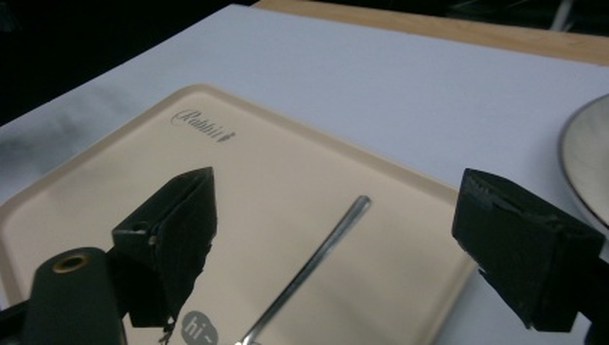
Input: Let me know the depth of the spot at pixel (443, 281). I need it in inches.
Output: 7.4 inches
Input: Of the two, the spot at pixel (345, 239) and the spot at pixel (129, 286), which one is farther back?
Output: The spot at pixel (345, 239)
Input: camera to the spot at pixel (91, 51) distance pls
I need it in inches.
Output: 21.3 inches
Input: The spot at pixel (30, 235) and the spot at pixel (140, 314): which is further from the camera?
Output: The spot at pixel (30, 235)
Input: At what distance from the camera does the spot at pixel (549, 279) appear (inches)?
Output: 2.5 inches
